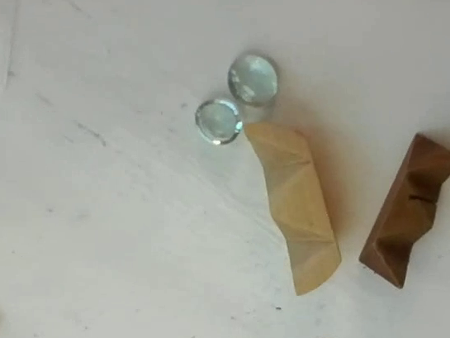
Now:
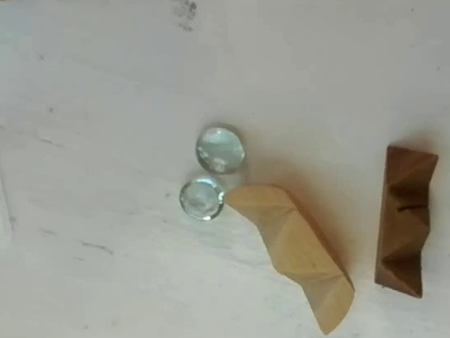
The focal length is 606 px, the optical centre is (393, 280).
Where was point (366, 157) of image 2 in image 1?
[391, 136]
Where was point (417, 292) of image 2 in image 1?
[399, 283]
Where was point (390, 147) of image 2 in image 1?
[419, 135]
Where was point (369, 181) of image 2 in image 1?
[387, 160]
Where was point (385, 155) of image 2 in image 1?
[411, 141]
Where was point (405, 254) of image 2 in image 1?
[400, 242]
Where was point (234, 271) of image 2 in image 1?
[224, 204]
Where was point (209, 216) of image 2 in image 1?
[219, 141]
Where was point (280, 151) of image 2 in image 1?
[311, 101]
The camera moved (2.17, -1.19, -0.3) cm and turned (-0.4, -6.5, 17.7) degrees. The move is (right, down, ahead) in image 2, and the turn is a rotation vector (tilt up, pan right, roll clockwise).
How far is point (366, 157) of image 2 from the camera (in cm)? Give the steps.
Match in image 1: (391, 136)
Lens distortion: small
Without the rotation = (391, 136) rotated by (0.4, 6.5, -17.7) degrees = (414, 128)
Shift in x = 414 - 366 = 48 px
Pixels from centre = 414 - 393 = 21 px
Depth = (focal length * move right - pixels from centre * move ahead) / shift = (606 * 2.17 - 21 * (-0.3)) / 48 = (1315.02 - (-6.3)) / 48 = 1321.32 / 48 = 27.5 cm
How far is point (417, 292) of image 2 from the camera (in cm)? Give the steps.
Match in image 1: (399, 283)
Lens distortion: small
Without the rotation = (399, 283) rotated by (0.4, 6.5, -17.7) degrees = (467, 266)
Shift in x = 467 - 417 = 50 px
Pixels from centre = 467 - 393 = 74 px
Depth = (focal length * move right - pixels from centre * move ahead) / shift = (606 * 2.17 - 74 * (-0.3)) / 50 = (1315.02 - (-22.2)) / 50 = 1337.22 / 50 = 26.7 cm
